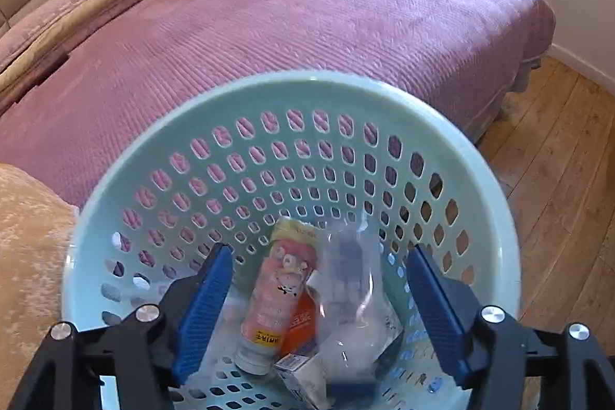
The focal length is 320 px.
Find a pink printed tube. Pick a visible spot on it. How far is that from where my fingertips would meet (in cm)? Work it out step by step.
Where the fingertips would meet: pixel (324, 261), depth ≈ 12.9 cm
Pink printed tube: pixel (276, 292), depth ≈ 29.0 cm
Ahead = object depth − fingertip depth = 29.0 − 12.9 = 16.1 cm
Right of the fingertips ≈ -4.4 cm
Down from the fingertips ≈ 7.7 cm
Straight-line distance = √(ahead² + right² + down²) = √(16.1² + (-4.4)² + 7.7²) = 18.4 cm
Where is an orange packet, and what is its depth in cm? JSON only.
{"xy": [302, 319], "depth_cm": 28.5}
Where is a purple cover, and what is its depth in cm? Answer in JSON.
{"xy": [323, 0], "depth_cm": 68.5}
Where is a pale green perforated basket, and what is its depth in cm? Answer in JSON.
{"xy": [270, 84], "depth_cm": 22.1}
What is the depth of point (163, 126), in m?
0.220
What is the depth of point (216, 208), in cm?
27.8
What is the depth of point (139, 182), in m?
0.215
